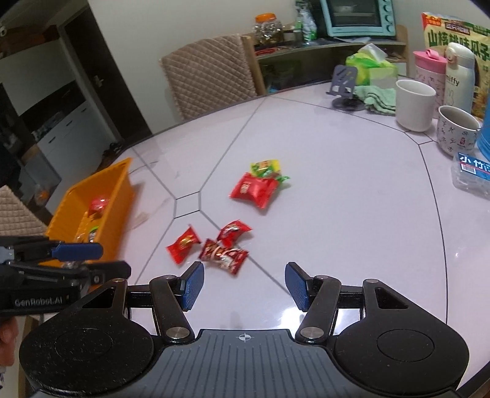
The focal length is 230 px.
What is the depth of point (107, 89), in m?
2.38
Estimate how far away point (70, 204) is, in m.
0.42
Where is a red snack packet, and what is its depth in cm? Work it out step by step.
Position in the image: (179, 250)
Edge pixels: (171, 257), (196, 234)
Apparent size = sqrt((196 - 171)**2 + (257 - 234)**2) = 34 px
Actual size ~ 4.5 cm
Depth = focal length * actual size / apparent size = 230 * 4.5 / 34 = 30.4 cm
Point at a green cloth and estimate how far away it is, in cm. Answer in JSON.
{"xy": [378, 100], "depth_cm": 38.6}
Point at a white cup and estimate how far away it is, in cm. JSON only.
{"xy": [416, 97], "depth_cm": 27.9}
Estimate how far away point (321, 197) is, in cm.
30.0
